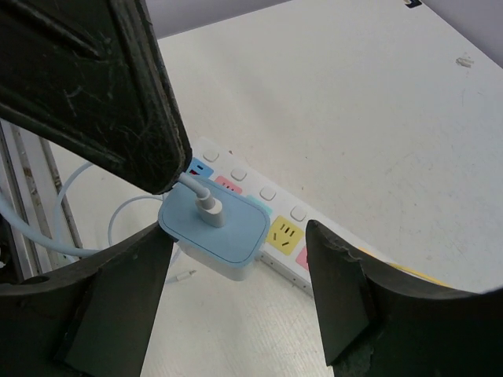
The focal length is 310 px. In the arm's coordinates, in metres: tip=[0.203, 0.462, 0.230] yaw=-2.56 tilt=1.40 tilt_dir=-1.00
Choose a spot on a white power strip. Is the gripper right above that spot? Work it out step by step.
White power strip: pixel (284, 249)
Going straight down, the gripper lands at: (238, 227)
Offset right in the image ≈ 0.050 m
Offset up in the image ≈ 0.051 m, ignoring height (the point only appears below the landing spot because of the viewpoint)
Image right, in the arm's axes = (cos(yaw), sin(yaw)) = (cos(-2.56), sin(-2.56)) = (-0.836, -0.549)
Image up, in the arm's axes = (-sin(yaw), cos(yaw)) = (0.549, -0.836)
Move = offset right · image right + offset up · image up = 0.050 · (-0.836, -0.549) + 0.051 · (0.549, -0.836) = (-0.014, -0.070) m
Target = tip + move = (0.203, 0.462) + (-0.014, -0.070) = (0.189, 0.392) m
Distance to move = √((-0.014)² + (-0.070)²) = 0.071 m
Lined up (within 0.02 m)? 0.071 ≥ 0.02, so no
